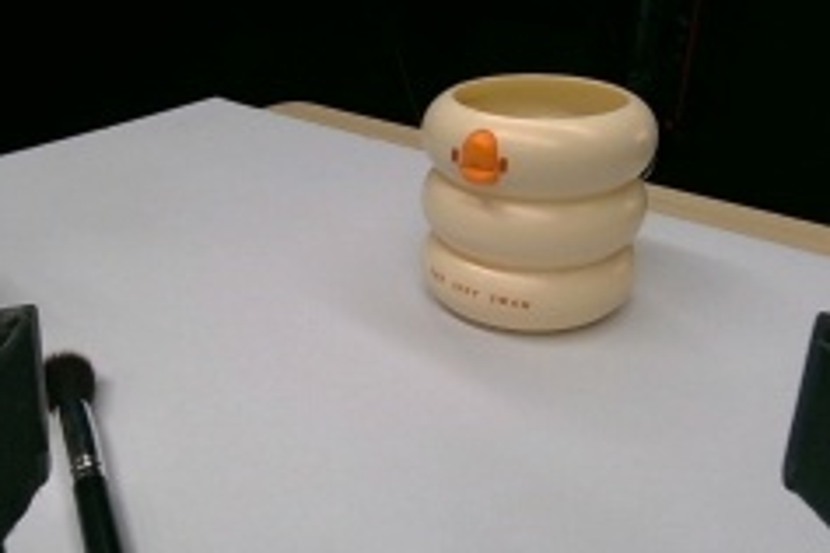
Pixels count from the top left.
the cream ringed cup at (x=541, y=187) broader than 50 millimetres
Yes
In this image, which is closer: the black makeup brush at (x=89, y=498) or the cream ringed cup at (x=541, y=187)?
black makeup brush
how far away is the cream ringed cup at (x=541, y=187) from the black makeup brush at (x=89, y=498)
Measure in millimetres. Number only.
207
